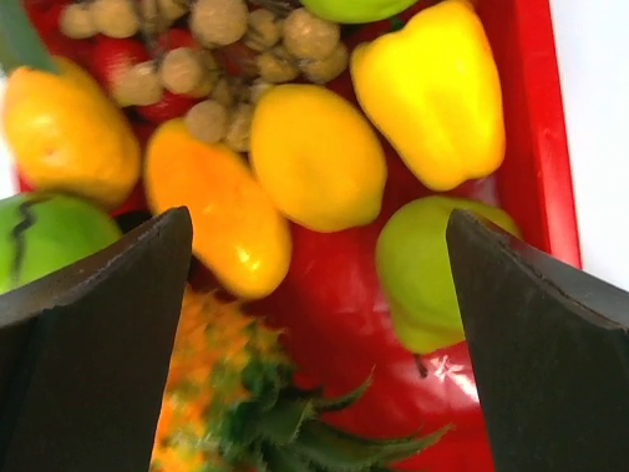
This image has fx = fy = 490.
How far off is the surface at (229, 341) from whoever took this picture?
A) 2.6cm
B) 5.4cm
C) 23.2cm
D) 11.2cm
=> C)
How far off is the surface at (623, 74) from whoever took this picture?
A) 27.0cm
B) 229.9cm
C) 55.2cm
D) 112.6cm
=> A)
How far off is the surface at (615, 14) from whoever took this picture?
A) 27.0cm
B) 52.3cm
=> A)
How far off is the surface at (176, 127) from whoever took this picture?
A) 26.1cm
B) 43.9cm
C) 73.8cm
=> A)
